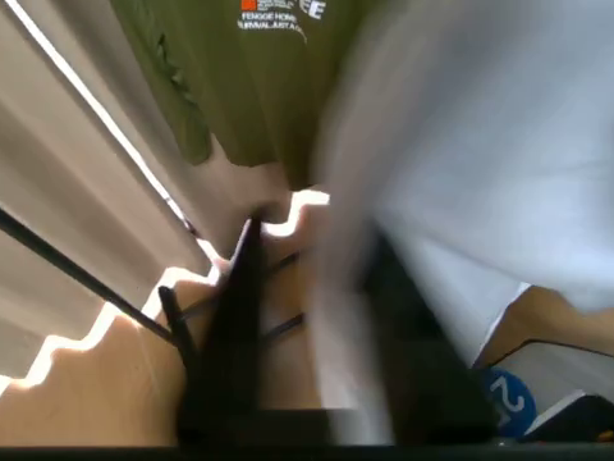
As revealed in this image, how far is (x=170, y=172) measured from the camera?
0.828 metres

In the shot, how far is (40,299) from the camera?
924 millimetres

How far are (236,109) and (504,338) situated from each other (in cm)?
77.9

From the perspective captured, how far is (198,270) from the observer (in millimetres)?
1135

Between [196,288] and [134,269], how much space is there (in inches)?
7.44

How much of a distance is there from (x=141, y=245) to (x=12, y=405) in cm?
61.3

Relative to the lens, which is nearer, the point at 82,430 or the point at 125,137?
the point at 125,137

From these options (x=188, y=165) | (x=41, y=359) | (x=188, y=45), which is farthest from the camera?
(x=41, y=359)

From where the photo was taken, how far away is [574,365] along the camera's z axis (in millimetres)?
684

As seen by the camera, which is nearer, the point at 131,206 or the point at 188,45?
the point at 188,45

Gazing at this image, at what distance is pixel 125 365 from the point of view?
44.13 inches

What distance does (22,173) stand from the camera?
0.695 m

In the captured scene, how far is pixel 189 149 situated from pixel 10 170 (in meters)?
0.312

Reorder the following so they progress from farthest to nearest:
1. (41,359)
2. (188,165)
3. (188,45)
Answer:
(41,359) > (188,165) > (188,45)

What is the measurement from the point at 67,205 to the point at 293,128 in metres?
0.499

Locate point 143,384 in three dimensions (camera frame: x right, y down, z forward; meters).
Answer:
(-0.442, 0.416, 1.091)

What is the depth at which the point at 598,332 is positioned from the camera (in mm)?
941

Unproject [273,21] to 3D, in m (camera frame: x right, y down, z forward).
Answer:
(-0.041, -0.246, 0.487)

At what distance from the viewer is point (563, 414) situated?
64.4 cm

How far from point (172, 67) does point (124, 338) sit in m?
0.820

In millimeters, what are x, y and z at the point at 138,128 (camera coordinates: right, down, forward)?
(-296, -179, 710)

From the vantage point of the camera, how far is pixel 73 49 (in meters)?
0.555

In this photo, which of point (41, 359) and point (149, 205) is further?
point (41, 359)
